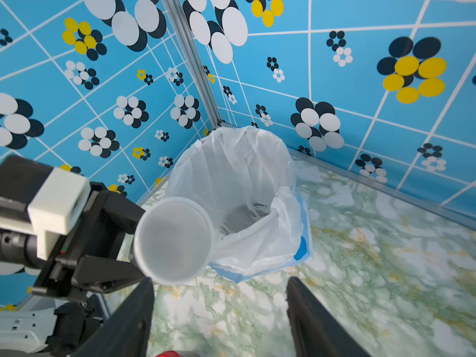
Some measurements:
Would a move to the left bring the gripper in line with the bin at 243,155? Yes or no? no
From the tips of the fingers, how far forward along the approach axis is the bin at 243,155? 35.1 centimetres
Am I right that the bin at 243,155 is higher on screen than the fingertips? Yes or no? yes
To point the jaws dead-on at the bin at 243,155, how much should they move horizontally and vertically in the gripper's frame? 5.9 centimetres to the right, then 7.4 centimetres down
